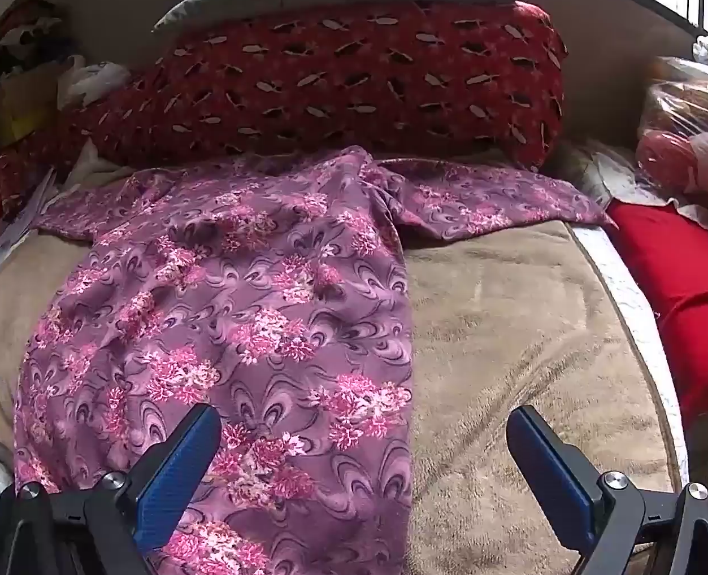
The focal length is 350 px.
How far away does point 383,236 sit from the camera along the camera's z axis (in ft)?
1.06

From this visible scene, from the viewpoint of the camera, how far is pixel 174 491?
7.0cm

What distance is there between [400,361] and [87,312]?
0.31 meters

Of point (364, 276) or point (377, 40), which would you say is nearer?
point (364, 276)

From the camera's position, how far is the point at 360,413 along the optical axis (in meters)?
0.21

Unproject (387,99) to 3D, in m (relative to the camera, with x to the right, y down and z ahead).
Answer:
(0.057, -0.327, 0.534)

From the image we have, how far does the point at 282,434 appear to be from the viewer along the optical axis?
0.20 meters

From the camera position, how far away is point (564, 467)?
0.218 feet

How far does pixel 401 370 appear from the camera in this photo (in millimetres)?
233

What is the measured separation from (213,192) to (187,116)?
30.5cm

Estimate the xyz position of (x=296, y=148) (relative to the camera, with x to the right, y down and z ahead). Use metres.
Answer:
(-0.108, -0.260, 0.603)

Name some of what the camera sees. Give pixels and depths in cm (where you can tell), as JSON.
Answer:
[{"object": "plastic-wrapped doll", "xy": [704, 144]}, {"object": "long red patterned pillow", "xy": [354, 83], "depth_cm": 52.1}, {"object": "tan blanket", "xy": [524, 348], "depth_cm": 24.5}]

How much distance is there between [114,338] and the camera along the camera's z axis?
0.24 meters

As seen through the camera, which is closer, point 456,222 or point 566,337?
point 566,337

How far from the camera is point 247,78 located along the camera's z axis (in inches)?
20.42

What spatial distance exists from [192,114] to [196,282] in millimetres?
458

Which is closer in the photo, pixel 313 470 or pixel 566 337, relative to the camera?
pixel 313 470
